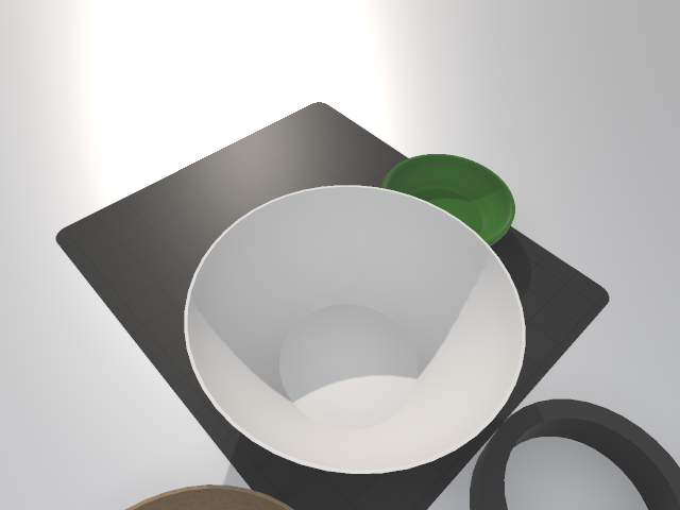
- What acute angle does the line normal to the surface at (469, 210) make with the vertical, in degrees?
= 0
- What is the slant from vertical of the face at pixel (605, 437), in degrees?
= 0
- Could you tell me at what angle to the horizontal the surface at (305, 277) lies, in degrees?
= 52
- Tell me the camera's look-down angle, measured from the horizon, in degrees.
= 50
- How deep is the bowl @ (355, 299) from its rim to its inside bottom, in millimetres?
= 60
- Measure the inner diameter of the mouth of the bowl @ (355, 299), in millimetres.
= 151
